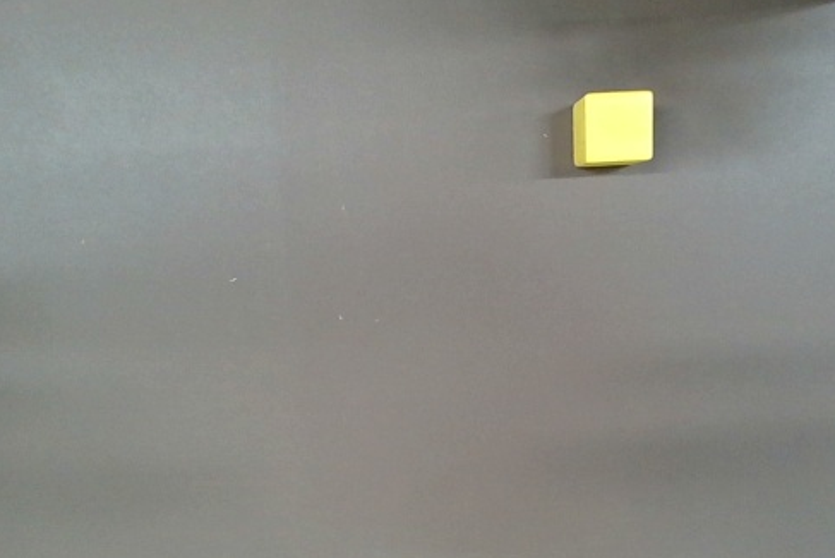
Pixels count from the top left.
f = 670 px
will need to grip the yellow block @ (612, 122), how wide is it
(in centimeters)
5.7
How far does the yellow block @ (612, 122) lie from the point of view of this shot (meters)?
0.484
